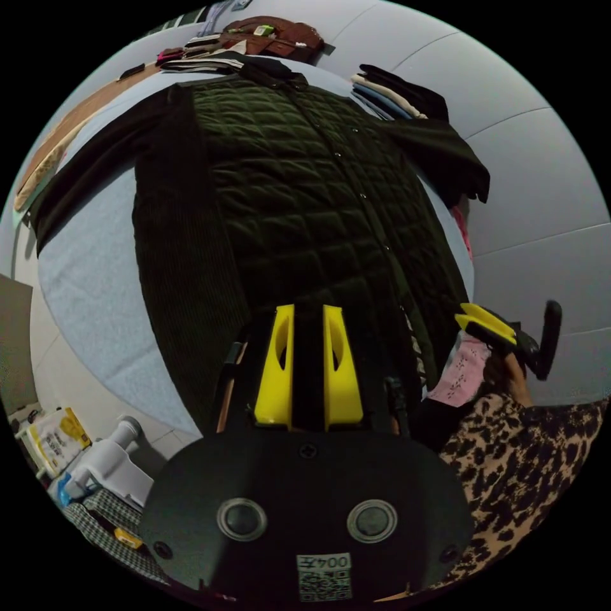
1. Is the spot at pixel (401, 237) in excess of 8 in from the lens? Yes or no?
Yes.
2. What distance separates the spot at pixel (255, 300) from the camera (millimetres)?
It's roughly 212 mm from the lens.
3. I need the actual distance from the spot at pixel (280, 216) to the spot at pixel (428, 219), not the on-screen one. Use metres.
The distance is about 0.460 m.
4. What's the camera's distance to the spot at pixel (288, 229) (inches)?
Its depth is about 9.4 in.
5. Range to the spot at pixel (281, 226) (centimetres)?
Approximately 23.6 cm.
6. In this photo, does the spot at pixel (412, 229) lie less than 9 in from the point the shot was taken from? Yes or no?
No.
